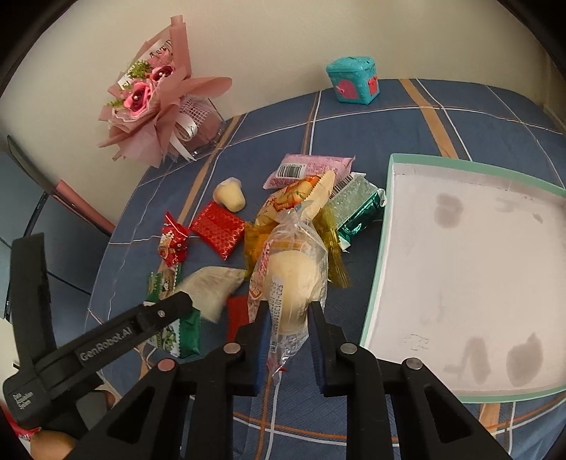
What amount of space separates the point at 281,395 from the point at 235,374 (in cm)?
13.6

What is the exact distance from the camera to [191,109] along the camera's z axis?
34.0 cm

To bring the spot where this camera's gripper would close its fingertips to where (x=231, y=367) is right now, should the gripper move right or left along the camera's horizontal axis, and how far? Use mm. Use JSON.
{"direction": "left", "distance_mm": 21}

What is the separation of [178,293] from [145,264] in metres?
0.266

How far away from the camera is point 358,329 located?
17.3 cm

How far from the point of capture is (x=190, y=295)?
203mm

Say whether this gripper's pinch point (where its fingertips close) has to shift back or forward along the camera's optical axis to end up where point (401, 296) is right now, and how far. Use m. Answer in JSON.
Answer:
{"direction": "forward", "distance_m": 0.039}

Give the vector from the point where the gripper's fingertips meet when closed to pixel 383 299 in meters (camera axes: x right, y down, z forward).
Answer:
(0.084, 0.008, 0.045)

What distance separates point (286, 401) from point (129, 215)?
0.637m

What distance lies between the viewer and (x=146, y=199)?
1.647ft

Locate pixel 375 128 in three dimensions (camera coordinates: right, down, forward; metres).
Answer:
(0.134, -0.183, 0.275)

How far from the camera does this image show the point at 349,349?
0.074 metres

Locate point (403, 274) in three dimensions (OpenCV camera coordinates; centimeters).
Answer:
(10.5, 2.3, 17.6)

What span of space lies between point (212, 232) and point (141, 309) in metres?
0.203

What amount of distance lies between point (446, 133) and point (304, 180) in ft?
0.792

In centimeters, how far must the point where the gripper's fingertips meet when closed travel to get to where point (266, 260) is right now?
3.3

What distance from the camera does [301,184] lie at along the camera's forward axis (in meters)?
0.197

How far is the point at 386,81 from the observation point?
1.120 feet

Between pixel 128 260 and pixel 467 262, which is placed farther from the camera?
pixel 128 260

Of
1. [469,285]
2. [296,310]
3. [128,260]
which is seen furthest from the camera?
[128,260]

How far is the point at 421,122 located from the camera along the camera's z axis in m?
0.247

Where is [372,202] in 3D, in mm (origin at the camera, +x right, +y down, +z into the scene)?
(76, -41, 178)

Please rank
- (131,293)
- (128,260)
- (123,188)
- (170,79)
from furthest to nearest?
(123,188) > (128,260) > (131,293) > (170,79)

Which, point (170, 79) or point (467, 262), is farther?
point (170, 79)

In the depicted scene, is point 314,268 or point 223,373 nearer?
point 223,373

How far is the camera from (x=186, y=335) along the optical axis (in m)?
0.156

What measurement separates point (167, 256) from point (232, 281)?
0.464ft
